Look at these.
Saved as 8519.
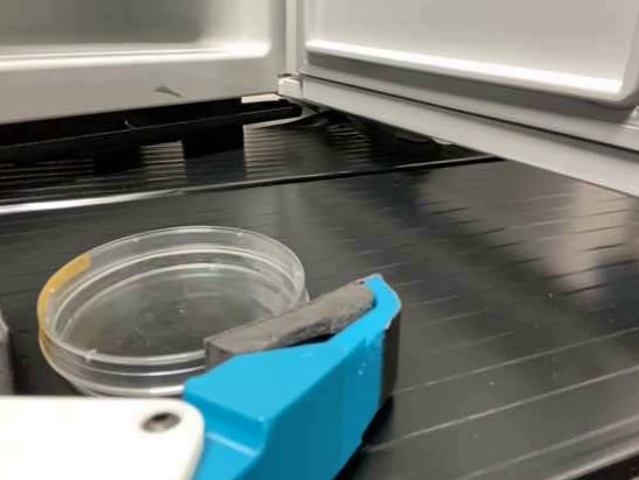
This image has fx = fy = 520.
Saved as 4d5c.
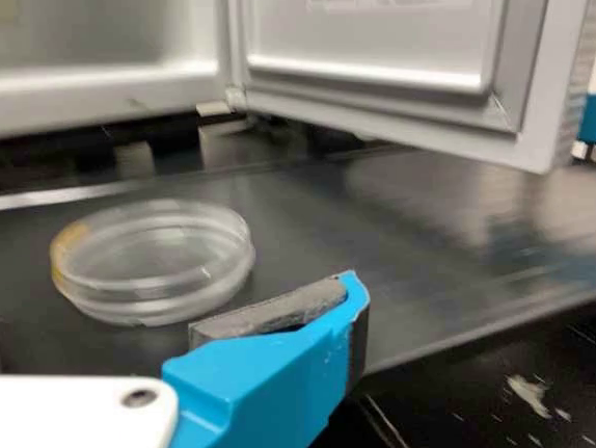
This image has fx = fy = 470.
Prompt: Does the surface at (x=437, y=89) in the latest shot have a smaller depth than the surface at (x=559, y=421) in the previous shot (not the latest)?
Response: no

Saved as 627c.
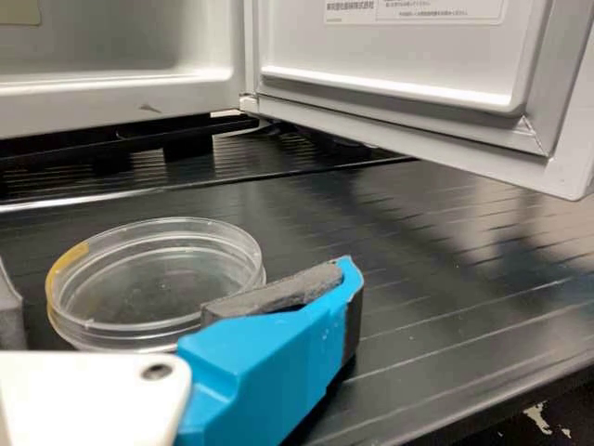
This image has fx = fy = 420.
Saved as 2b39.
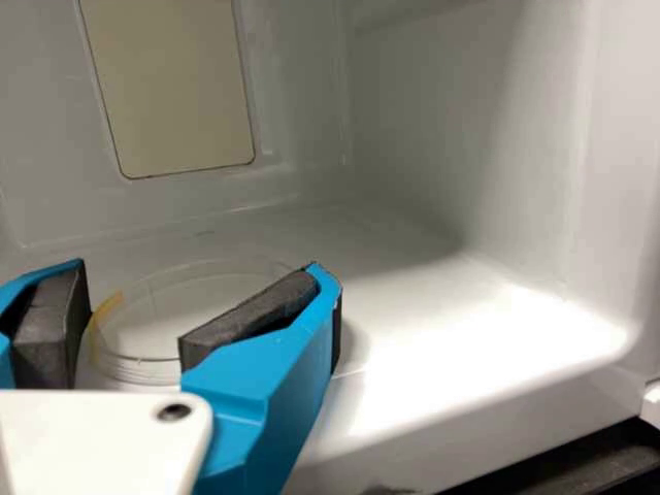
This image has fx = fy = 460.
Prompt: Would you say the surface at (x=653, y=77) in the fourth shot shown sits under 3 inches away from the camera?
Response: no

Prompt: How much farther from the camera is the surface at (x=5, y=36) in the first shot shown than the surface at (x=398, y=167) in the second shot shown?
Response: 5.7 inches

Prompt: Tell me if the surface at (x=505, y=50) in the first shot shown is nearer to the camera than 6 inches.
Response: no

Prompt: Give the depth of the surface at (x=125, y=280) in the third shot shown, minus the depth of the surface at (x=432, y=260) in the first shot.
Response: -2.2 inches

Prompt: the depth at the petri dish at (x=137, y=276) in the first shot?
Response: 8.9 inches

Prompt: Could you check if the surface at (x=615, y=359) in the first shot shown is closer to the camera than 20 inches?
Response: yes

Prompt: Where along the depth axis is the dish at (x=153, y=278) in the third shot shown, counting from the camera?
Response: 8.4 inches

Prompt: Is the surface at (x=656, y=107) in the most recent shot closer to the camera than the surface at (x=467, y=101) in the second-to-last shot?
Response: yes

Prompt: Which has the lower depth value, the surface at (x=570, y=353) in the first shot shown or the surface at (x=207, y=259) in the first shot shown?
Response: the surface at (x=570, y=353) in the first shot shown

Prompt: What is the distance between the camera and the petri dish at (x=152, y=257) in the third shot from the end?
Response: 9.9 inches

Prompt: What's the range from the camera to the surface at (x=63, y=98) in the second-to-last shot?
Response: 13.2 inches

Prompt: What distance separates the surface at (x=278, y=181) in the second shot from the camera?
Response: 15.1 inches

